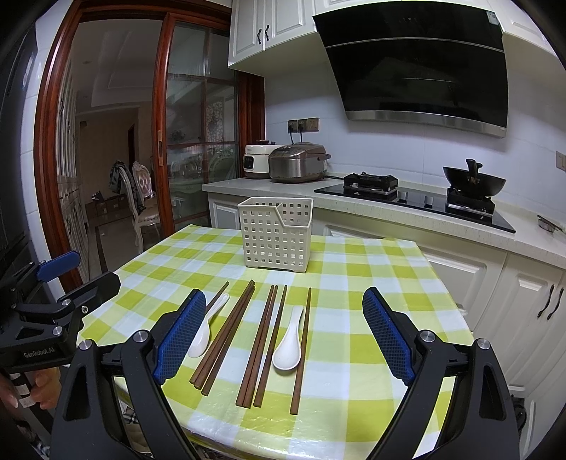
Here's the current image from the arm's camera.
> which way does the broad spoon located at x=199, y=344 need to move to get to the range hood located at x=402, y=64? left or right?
Right.
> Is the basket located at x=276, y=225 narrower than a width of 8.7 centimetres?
No.
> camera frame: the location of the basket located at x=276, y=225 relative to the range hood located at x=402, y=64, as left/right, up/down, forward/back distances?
Left by 55 centimetres / down by 76 centimetres / back by 22 centimetres.
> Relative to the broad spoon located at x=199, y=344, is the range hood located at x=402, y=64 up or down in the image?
Up.
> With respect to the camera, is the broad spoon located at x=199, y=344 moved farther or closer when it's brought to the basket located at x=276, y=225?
Farther.
